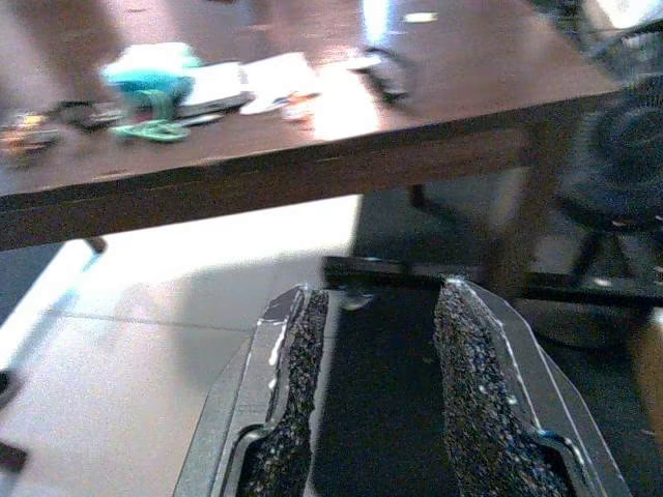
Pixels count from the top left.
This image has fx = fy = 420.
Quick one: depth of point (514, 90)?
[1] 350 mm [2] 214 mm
1

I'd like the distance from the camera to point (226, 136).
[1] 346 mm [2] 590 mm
1

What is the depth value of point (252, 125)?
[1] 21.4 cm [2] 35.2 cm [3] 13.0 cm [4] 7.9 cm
2

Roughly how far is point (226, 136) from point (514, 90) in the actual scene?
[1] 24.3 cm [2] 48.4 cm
1

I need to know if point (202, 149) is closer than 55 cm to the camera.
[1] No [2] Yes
2

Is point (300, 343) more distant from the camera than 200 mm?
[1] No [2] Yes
1

